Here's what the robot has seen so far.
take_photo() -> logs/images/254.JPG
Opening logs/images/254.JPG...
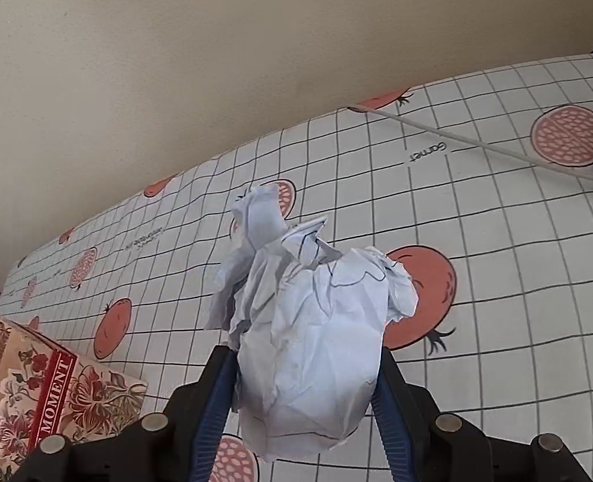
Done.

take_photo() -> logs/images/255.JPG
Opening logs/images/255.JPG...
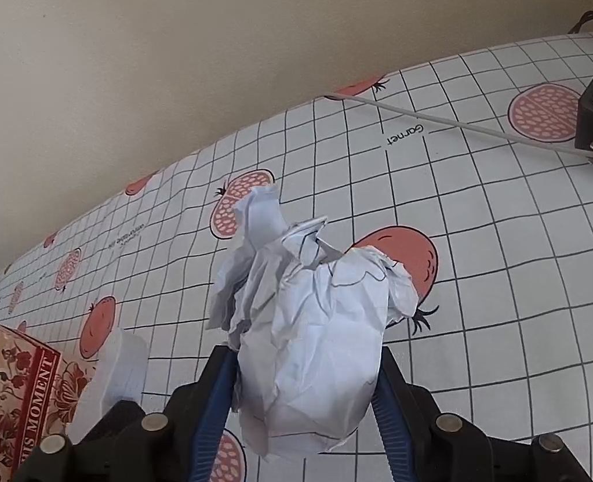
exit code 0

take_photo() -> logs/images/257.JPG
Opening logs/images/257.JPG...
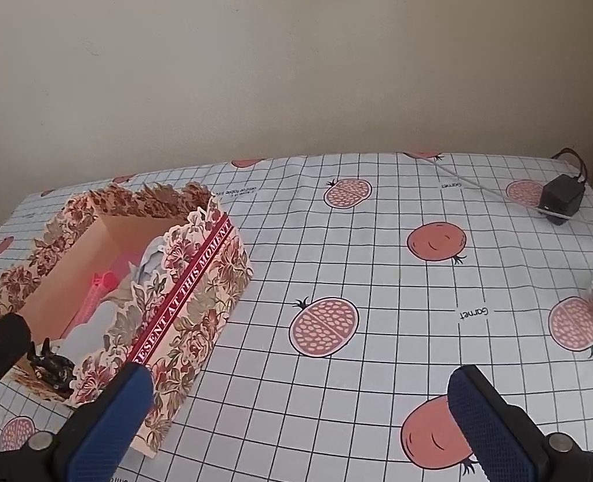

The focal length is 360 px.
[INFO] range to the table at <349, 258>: 39 centimetres.
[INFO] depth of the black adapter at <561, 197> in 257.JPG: 34 centimetres.
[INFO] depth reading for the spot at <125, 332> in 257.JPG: 23 centimetres.
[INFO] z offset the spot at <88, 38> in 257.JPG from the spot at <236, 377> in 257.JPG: 24 centimetres.
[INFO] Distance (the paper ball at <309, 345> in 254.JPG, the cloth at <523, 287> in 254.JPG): 14 centimetres.
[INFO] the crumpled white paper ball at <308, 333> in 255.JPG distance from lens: 9 centimetres.
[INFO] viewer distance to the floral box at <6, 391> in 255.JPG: 16 centimetres.
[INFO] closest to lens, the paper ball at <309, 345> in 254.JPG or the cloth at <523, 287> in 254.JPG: The paper ball.
